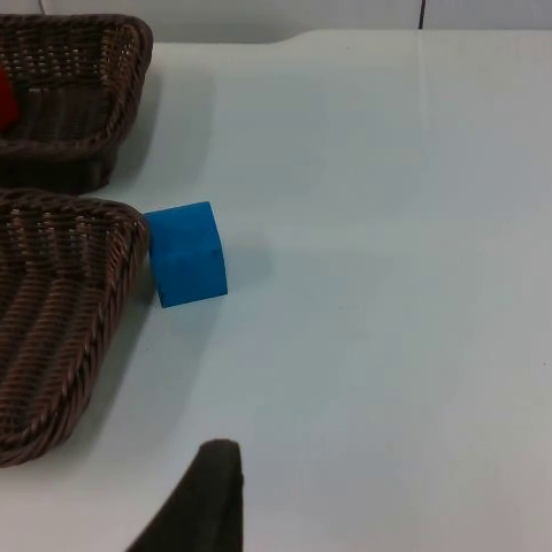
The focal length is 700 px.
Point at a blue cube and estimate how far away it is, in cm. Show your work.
Location: (188, 263)
Edge pixels: (177, 207), (195, 301)
Size in the image = sqrt((195 - 177)**2 + (301 - 207)**2) = 96 px
True size ~ 6.7 cm
Depth = focal length * true size / size in the image = 700 * 6.7 / 96 = 48.9 cm
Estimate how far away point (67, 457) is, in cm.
42.9
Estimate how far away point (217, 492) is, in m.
0.093
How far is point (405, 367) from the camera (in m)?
0.460
